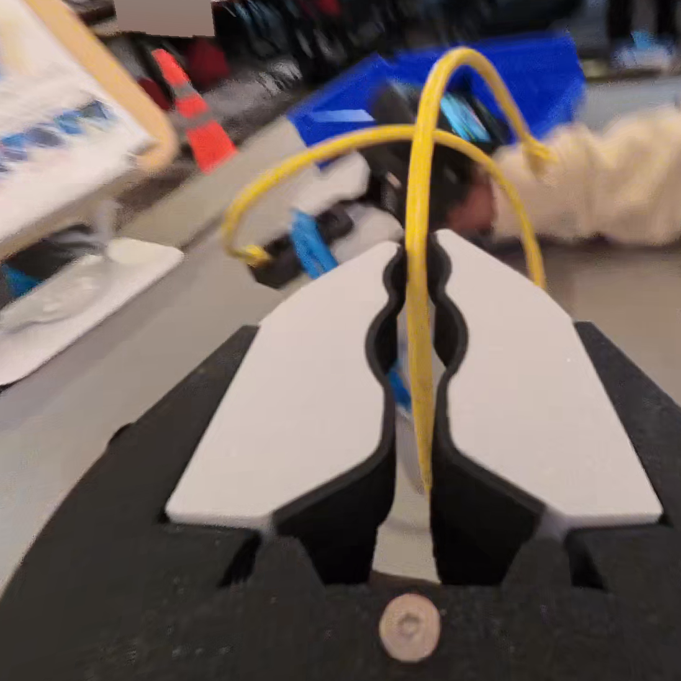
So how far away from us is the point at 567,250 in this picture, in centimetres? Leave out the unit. 40.3
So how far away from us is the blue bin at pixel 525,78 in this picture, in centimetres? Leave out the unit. 56.3
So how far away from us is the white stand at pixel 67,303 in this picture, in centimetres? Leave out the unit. 61.3
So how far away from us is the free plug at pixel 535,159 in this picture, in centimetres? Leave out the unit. 33.4
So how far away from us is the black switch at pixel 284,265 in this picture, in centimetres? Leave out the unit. 37.8
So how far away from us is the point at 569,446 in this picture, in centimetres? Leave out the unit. 6.9
